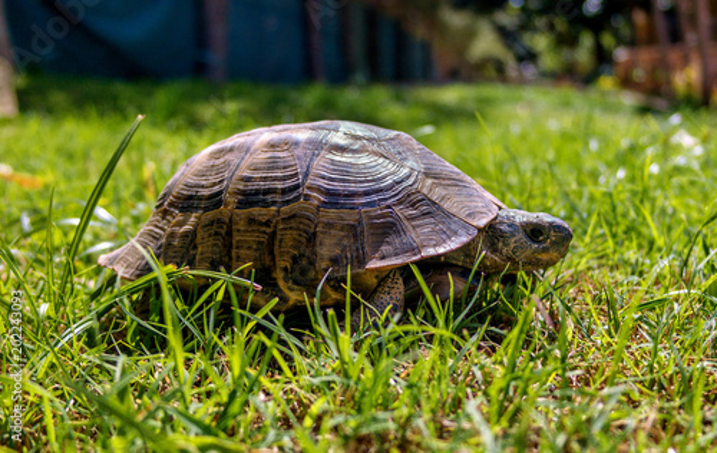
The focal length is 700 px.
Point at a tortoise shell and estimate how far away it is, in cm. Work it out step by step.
Location: (311, 210)
Edge pixels: (99, 258), (492, 195)
Size in pixels = sqrt((492 - 99)^2 + (258 - 195)^2) = 398 px
Physical size: about 19.6 cm
Depth = focal length * physical size / size in pixels = 700 * 19.6 / 398 = 34.5 cm
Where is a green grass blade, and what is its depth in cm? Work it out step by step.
Location: (93, 204)
Edge pixels: (59, 291), (139, 115)
Size in pixels = sqrt((139 - 59)^2 + (291 - 115)^2) = 193 px
Physical size: about 8.7 cm
Depth = focal length * physical size / size in pixels = 700 * 8.7 / 193 = 31.6 cm
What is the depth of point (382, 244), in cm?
32.8
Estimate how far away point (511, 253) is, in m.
0.34
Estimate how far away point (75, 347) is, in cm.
29.9
